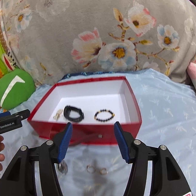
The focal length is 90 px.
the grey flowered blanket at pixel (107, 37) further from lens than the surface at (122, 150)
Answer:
yes
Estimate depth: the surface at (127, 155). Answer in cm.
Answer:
about 6.1 centimetres
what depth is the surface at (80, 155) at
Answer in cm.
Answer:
about 21.6 centimetres
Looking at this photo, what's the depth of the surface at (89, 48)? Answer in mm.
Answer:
about 444 millimetres
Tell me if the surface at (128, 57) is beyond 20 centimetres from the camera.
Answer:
yes
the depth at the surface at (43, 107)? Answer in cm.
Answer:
about 31.7 centimetres
